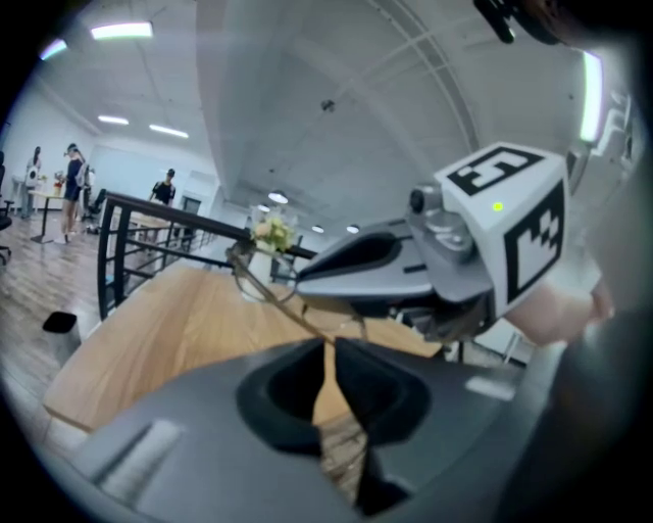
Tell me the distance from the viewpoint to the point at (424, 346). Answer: 58.4 centimeters or so.
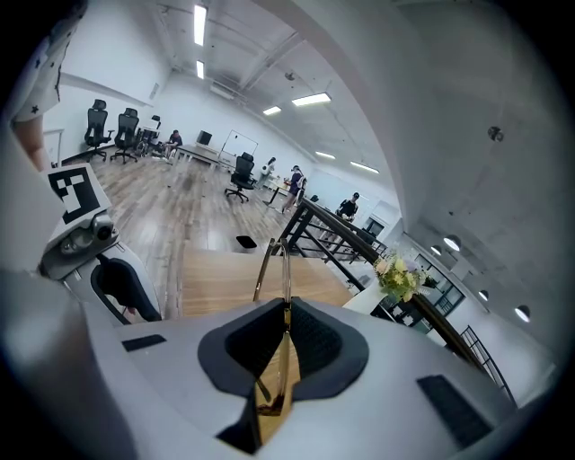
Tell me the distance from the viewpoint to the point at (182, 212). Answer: 167.0 centimeters or so.
